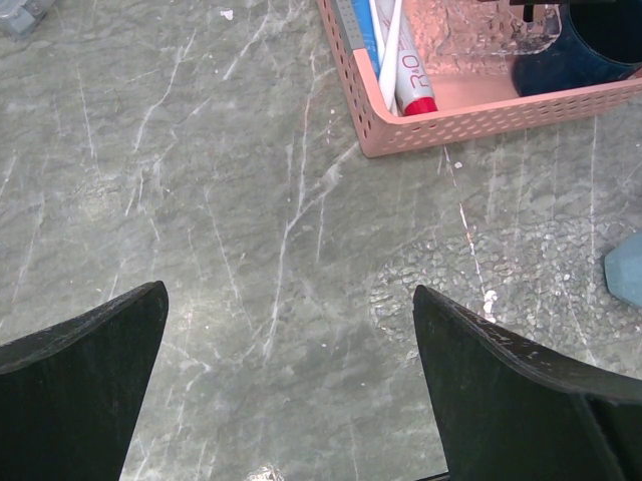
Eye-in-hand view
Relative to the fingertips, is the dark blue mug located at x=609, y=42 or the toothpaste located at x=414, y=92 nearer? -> the toothpaste
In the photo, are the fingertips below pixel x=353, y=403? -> no
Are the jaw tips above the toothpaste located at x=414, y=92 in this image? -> no
